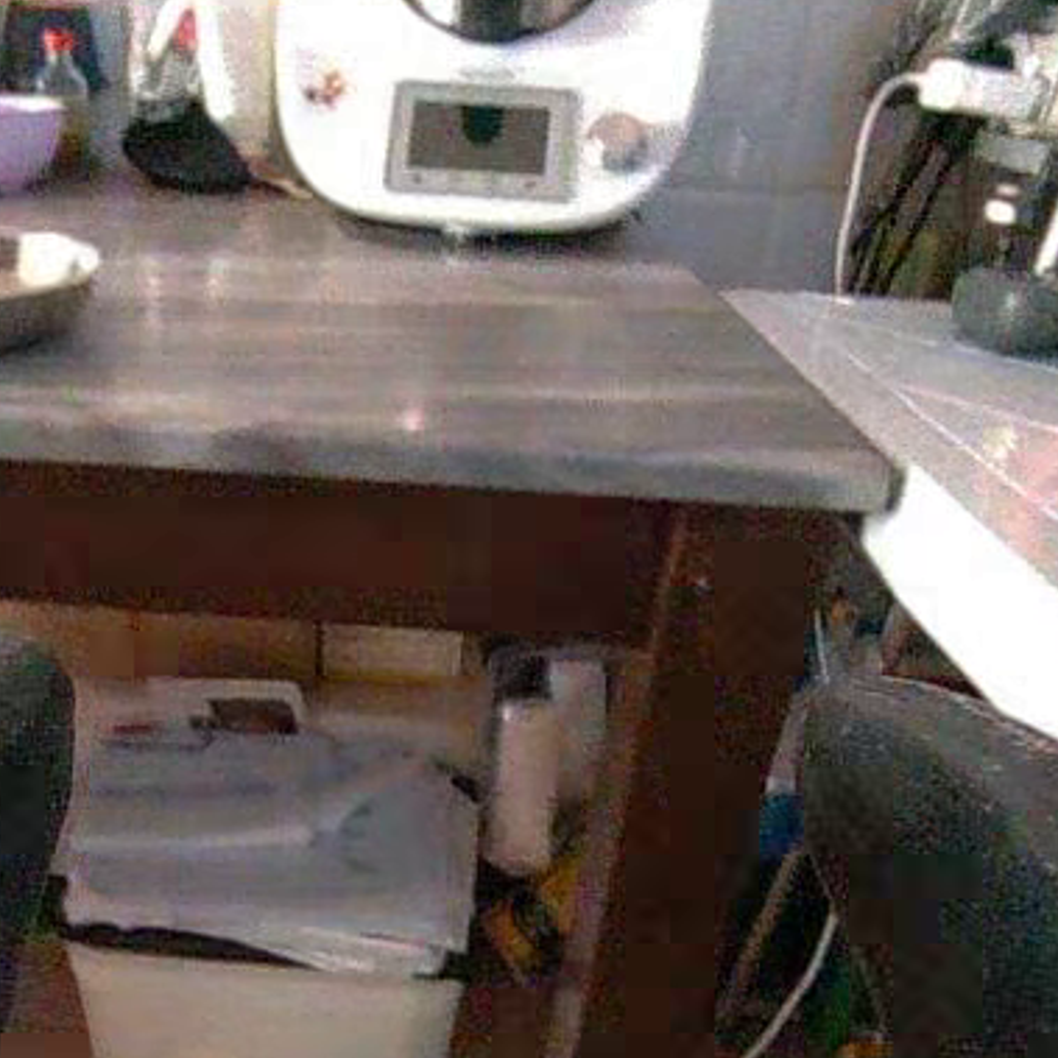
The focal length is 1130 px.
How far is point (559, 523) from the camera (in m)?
0.428
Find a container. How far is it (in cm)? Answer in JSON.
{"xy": [255, 1042], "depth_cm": 93.2}
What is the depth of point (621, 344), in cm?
53.4
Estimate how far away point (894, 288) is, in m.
0.903
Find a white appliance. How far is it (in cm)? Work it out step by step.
Location: (417, 127)
Edges: (277, 97), (693, 97)
Span in pixels = 693 - 277 = 416 px
Actual span ≈ 27.3 cm
Depth = focal length * actual span / span in pixels = 1130 * 27.3 / 416 = 74.2 cm
